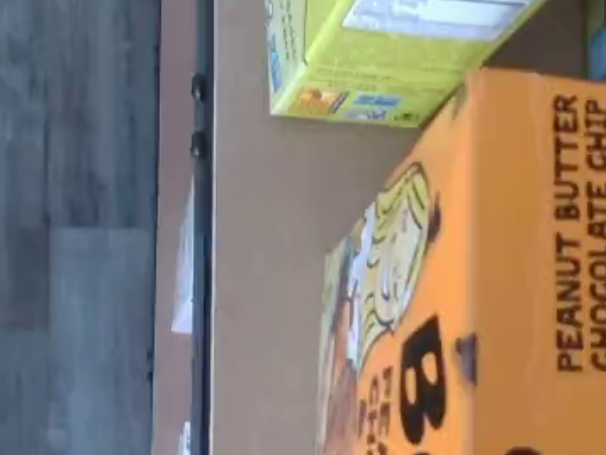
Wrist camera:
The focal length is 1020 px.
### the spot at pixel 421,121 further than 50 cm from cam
nope

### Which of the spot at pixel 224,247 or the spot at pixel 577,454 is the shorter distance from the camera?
the spot at pixel 577,454

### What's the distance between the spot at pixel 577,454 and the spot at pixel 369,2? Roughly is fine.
13 cm

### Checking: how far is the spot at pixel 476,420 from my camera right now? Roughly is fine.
16 cm

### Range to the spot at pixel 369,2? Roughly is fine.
24 cm

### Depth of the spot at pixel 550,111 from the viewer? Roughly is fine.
17 cm

